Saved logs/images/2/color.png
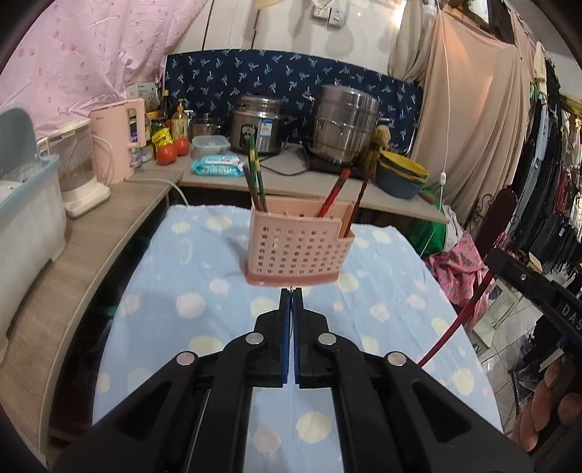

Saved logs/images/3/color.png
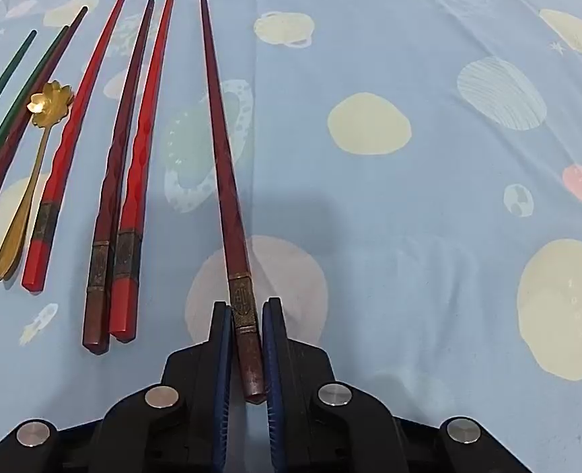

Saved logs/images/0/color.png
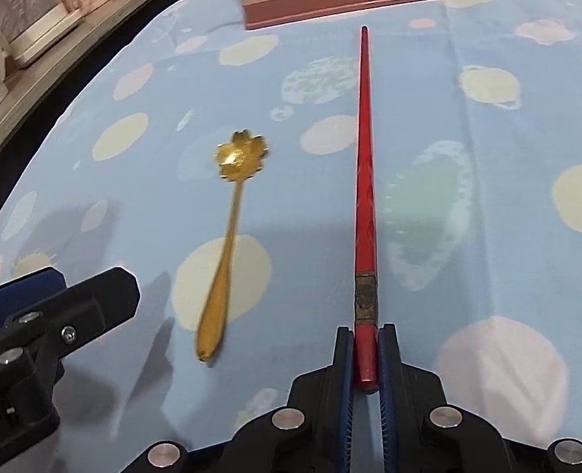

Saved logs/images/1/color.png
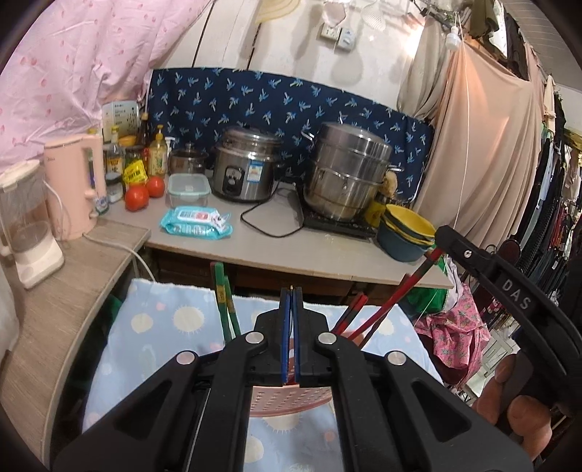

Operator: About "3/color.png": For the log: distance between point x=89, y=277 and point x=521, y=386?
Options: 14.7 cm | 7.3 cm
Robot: 14.7 cm
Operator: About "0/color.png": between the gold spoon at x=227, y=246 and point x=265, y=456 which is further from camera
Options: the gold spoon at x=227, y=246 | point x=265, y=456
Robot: the gold spoon at x=227, y=246
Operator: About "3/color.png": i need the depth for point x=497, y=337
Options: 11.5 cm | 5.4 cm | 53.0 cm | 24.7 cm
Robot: 11.5 cm
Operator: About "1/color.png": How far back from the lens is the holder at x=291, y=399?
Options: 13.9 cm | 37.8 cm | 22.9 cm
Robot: 22.9 cm
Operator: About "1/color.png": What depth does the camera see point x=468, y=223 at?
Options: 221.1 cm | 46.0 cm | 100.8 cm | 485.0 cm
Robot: 100.8 cm
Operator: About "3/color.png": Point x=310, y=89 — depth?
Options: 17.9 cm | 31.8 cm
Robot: 17.9 cm
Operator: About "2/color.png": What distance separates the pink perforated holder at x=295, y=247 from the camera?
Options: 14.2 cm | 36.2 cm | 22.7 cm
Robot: 36.2 cm
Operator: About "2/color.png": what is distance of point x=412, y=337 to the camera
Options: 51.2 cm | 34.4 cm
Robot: 34.4 cm
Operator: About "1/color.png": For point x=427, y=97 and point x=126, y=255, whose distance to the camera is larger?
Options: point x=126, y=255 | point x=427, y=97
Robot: point x=427, y=97
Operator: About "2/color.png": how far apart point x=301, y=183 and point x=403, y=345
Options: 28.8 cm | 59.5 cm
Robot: 59.5 cm
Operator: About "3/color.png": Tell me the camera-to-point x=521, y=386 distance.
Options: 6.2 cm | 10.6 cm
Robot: 10.6 cm
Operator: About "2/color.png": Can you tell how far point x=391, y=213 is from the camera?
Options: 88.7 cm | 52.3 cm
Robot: 88.7 cm
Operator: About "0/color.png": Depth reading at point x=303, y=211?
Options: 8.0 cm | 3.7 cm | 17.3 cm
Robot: 17.3 cm
